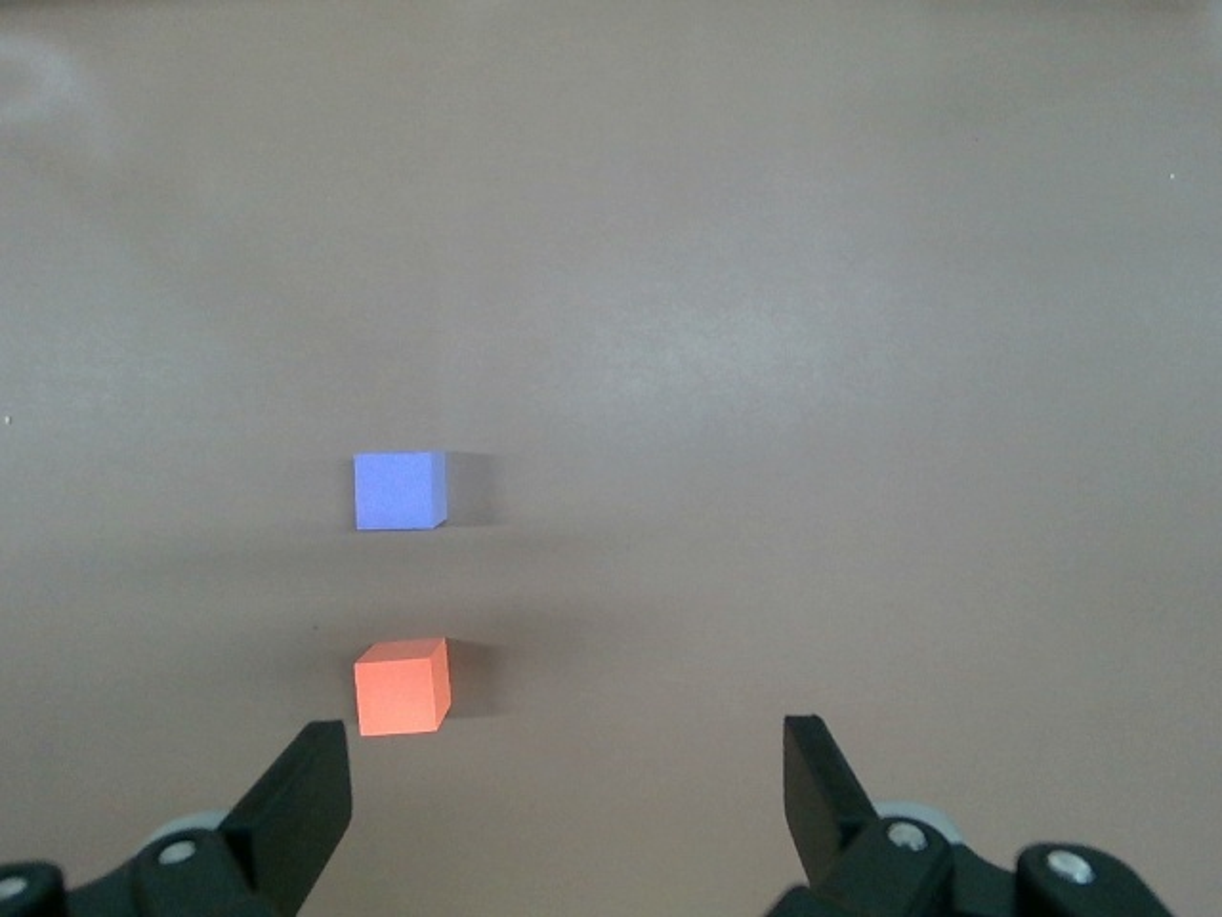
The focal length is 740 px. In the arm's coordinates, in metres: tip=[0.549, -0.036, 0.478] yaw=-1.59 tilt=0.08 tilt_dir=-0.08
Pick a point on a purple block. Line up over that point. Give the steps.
Purple block: at (400, 491)
Spot straight below the gripper: (596, 508)
Error right in the picture ≈ -0.152 m
Error up in the picture ≈ 0.022 m
Picture right, in the arm's axes = (cos(yaw), sin(yaw)) = (cos(-1.59), sin(-1.59)) = (-0.019, -1.000)
Picture up, in the arm's axes = (-sin(yaw), cos(yaw)) = (1.000, -0.019)
Move = error right * picture right + error up * picture up = -0.152 * (-0.019, -1.000) + 0.022 * (1.000, -0.019) = (0.025, 0.152) m
Target = tip + move = (0.549, -0.036) + (0.025, 0.152) = (0.574, 0.116) m
Distance to move = sqrt(0.025^2 + 0.152^2) = 0.154 m
Lined up before moving (within 0.02 m)? 0.154 >= 0.02, so no
